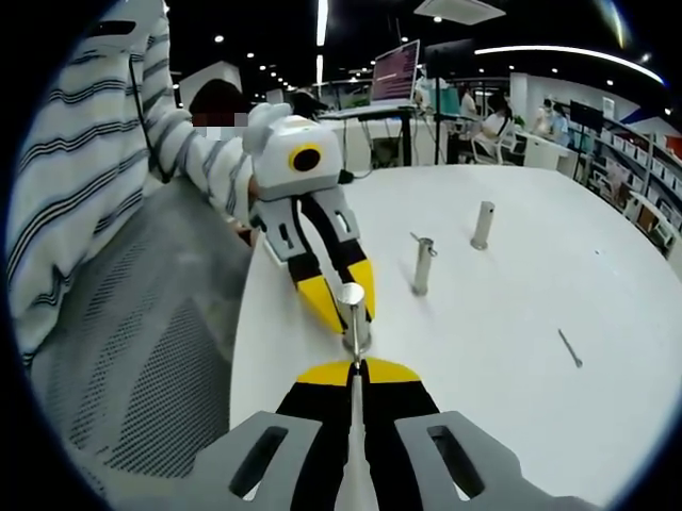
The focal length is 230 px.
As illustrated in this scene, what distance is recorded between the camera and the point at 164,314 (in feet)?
0.533

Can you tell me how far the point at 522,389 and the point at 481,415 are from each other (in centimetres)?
4.7

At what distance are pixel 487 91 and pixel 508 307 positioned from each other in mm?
5898

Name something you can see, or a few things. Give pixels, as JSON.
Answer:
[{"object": "cotter pin", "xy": [356, 349]}]

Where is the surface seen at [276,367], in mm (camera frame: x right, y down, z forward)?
(-66, 94, 173)

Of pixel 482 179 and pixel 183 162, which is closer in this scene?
pixel 183 162

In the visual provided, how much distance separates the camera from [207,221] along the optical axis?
0.856 ft

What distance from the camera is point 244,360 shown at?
177 mm

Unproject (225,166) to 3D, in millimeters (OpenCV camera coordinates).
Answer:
(-153, -112, 225)

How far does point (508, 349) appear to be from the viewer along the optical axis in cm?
15.8

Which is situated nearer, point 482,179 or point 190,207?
point 190,207

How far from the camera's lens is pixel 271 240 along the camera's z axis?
17.1cm

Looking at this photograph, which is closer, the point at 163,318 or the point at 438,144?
the point at 163,318

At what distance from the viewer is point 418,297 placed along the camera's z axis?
223mm

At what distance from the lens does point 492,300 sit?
205 mm

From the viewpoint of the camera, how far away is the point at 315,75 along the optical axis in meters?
3.994

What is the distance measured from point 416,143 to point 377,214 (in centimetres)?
183.8

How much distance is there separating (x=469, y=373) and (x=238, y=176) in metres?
0.304
